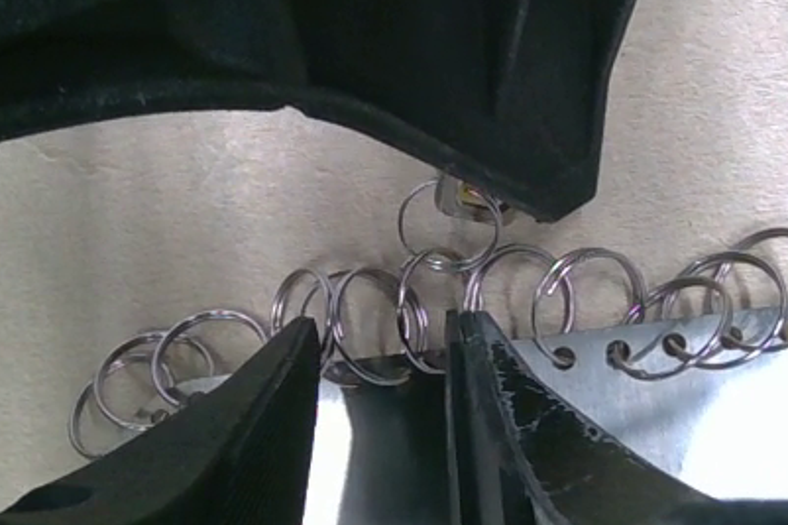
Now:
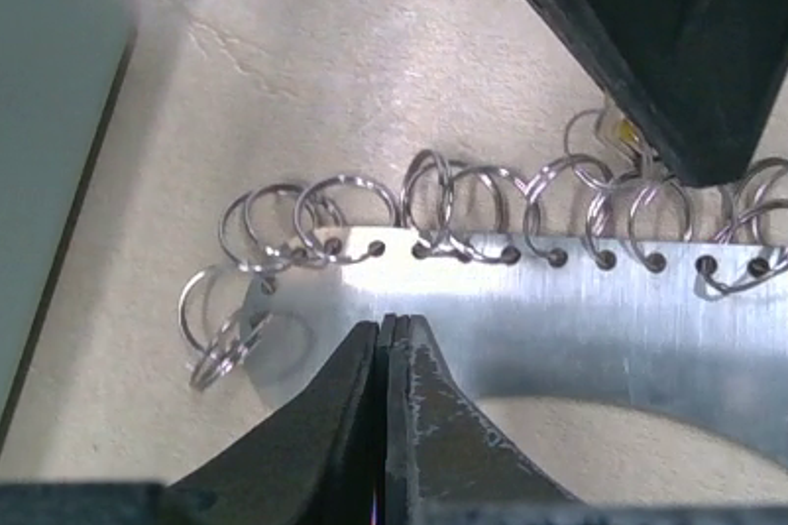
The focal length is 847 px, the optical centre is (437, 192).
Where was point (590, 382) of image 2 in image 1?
hidden
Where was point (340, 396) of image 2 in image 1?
on the gripper
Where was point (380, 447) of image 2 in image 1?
on the gripper
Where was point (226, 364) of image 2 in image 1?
out of view
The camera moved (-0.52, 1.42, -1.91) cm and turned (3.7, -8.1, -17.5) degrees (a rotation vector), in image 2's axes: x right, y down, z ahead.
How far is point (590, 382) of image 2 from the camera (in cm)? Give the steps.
Same point in image 1: hidden, so can't triangulate
Estimated depth ≈ 17.5 cm
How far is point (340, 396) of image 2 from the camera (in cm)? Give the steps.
Same point in image 1: it moves with the camera, so can't triangulate
Estimated depth ≈ 10.5 cm
